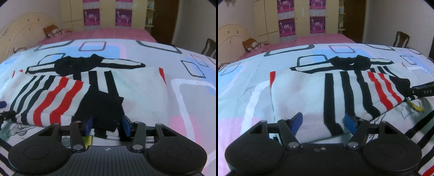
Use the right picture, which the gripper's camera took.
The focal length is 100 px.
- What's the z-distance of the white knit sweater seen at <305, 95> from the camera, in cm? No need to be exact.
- ~19 centimeters
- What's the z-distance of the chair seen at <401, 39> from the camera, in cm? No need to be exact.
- ~163 centimeters
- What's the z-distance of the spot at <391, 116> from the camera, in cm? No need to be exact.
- ~16 centimeters
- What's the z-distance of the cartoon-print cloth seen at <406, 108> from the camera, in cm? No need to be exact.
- ~17 centimeters
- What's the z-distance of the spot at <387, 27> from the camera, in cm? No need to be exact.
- ~194 centimeters
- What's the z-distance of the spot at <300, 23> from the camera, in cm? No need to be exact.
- ~195 centimeters
